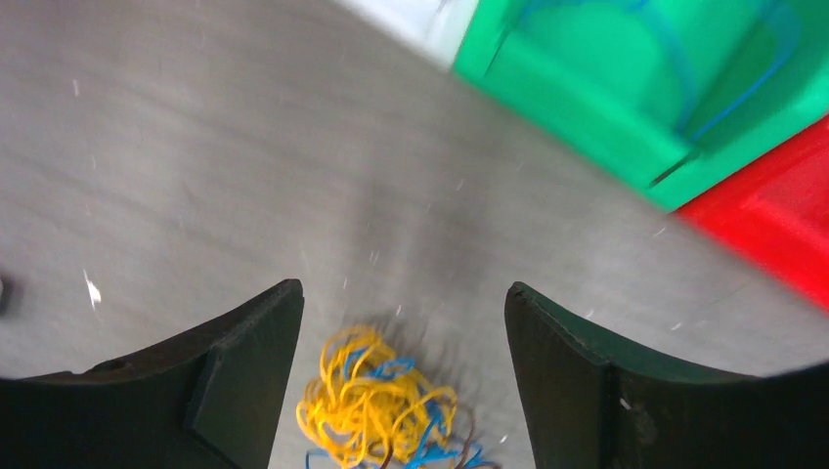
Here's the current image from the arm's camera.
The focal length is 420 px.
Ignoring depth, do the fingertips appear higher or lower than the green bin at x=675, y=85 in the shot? lower
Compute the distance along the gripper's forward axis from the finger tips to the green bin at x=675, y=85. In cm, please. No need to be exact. 11cm
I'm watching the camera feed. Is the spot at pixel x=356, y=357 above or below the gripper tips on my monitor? below
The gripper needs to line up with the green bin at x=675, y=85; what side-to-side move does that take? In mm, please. 135mm to the right
